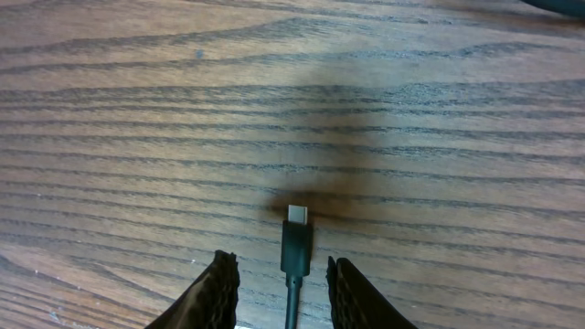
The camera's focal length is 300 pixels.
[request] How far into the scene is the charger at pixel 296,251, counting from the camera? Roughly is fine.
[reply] 12 cm
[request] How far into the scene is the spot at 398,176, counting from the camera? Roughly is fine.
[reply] 11 cm
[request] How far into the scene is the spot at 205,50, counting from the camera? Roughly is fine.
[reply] 12 cm
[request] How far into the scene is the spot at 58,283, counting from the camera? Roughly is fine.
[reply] 14 cm
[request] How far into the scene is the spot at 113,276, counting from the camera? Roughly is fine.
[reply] 14 cm
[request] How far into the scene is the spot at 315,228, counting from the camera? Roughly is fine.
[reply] 12 cm
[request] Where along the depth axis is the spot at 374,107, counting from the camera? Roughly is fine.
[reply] 11 cm
